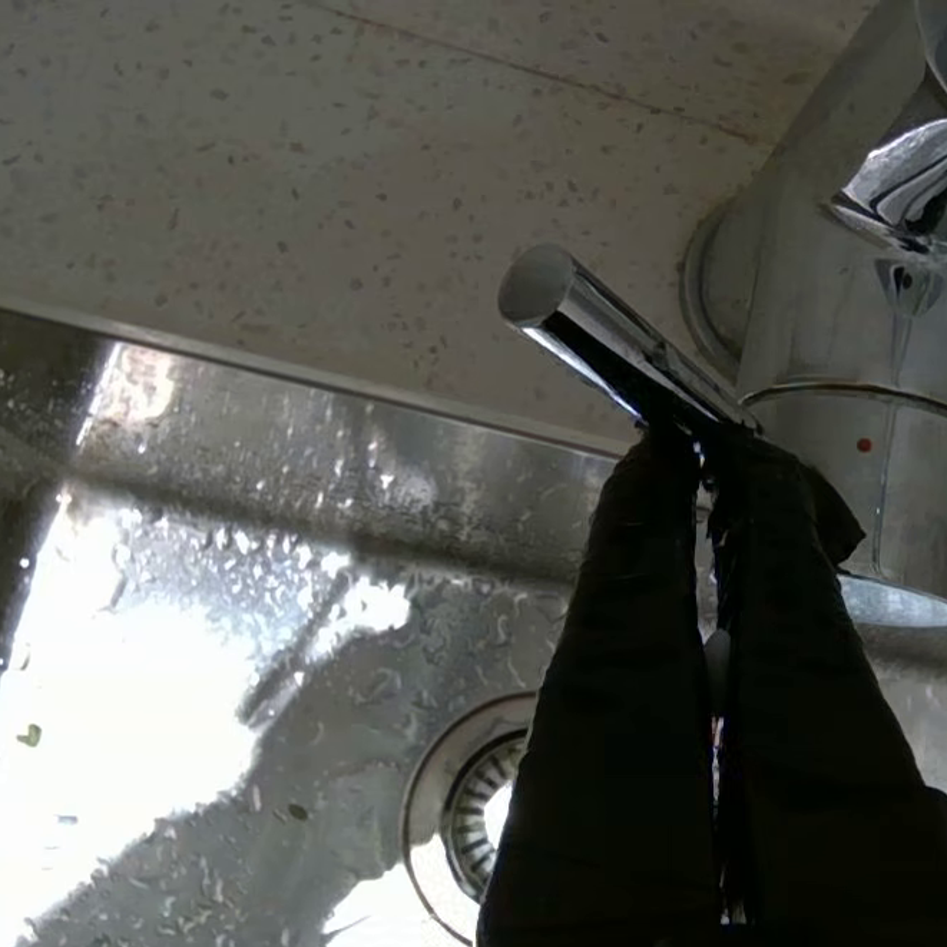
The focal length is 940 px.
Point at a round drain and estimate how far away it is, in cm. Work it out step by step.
Pixel: (462, 785)
Edge pixels: (429, 911), (484, 703)
Size in the image = √((484 - 429)² + (911 - 703)²) = 215 px
Real size ≈ 9.0 cm
Distance from the camera = focal length · real size / size in the image = 940 · 9.0 / 215 = 39.3 cm
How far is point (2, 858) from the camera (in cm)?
36.6
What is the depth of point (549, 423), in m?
0.224
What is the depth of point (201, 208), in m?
0.215
